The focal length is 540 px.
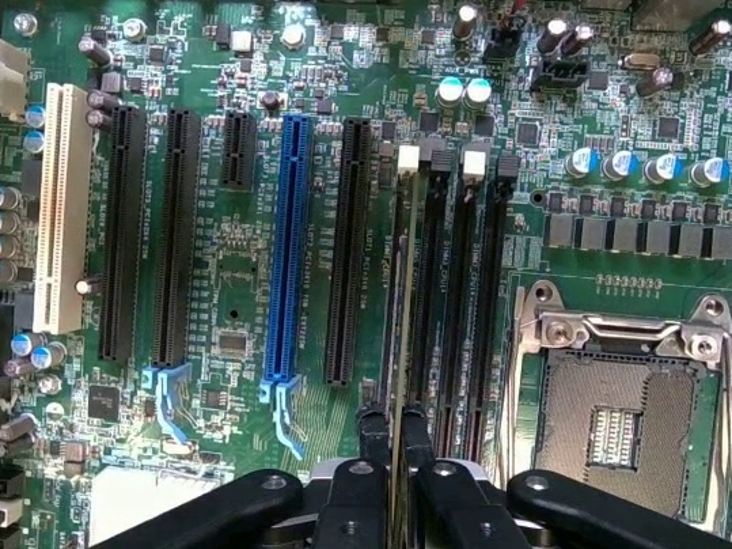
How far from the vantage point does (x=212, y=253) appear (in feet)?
0.626

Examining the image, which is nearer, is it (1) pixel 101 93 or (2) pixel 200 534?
(2) pixel 200 534

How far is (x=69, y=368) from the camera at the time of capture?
19.5 centimetres

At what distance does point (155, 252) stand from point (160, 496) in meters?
0.088

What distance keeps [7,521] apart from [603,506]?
20.4cm

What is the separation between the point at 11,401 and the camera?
19.5 cm

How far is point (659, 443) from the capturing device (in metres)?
0.182

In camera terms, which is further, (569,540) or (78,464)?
(78,464)

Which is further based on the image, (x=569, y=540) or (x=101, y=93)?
(x=101, y=93)

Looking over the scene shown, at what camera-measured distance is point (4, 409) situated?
19.3cm

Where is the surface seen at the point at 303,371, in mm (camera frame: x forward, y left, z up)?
(190, 22, -35)

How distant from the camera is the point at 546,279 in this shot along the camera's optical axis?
0.604 feet

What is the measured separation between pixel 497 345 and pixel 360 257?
56mm

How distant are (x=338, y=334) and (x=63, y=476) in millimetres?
120

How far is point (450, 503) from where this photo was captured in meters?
0.098

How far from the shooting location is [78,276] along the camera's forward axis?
188mm

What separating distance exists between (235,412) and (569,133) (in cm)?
15.2

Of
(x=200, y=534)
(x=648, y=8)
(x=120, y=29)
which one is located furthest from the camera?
(x=120, y=29)

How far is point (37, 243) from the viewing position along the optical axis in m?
0.193

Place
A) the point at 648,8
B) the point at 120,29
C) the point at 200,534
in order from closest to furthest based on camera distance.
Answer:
the point at 200,534, the point at 648,8, the point at 120,29

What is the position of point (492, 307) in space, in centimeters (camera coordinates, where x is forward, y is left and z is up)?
(18.0, -4.2, -1.1)

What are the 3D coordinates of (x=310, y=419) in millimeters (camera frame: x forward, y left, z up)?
(190, 20, -52)

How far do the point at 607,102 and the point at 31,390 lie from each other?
0.232 m
